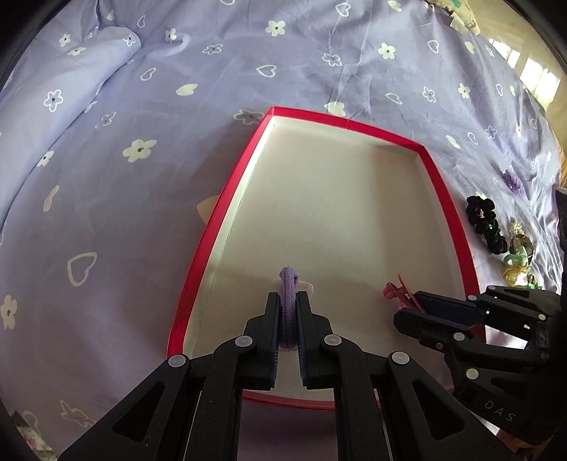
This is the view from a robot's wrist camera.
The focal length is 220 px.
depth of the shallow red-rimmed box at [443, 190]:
19 centimetres
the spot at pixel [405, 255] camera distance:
17 centimetres
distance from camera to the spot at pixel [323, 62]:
32 centimetres
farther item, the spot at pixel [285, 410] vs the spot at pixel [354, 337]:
the spot at pixel [354, 337]
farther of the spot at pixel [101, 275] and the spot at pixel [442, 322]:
the spot at pixel [101, 275]
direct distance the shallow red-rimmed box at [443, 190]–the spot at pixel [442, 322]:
16 centimetres
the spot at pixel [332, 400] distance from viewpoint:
11 centimetres
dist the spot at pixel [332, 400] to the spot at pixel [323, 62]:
50 centimetres
